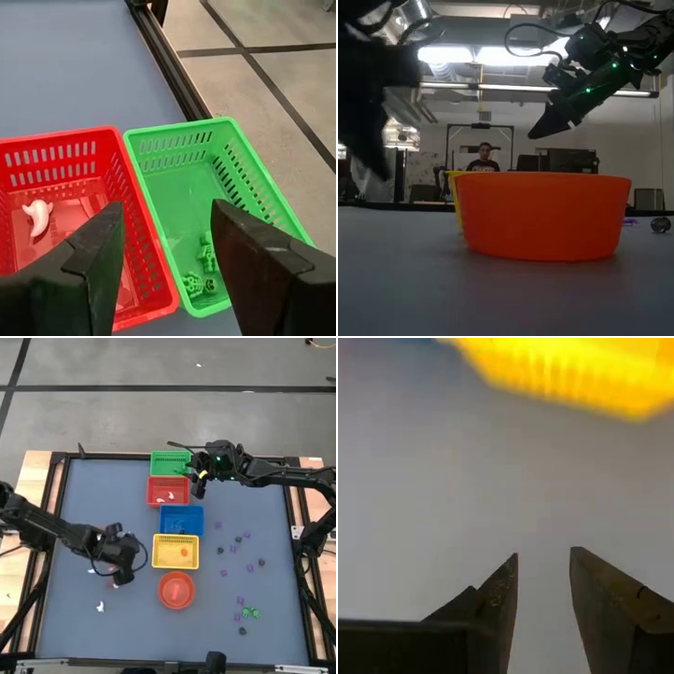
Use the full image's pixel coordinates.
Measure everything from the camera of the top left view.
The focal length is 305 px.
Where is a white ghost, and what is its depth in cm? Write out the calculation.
Position in the image: (38, 217)
Endpoints: (36, 200), (44, 231)
Apparent size = √((44 - 36)² + (231 - 200)²) = 32 px
True size ≈ 2.7 cm
Distance = focal length × true size / apparent size = 305 × 2.7 / 32 = 25.7 cm
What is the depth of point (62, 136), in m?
0.250
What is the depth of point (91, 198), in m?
0.280
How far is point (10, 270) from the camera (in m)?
0.222
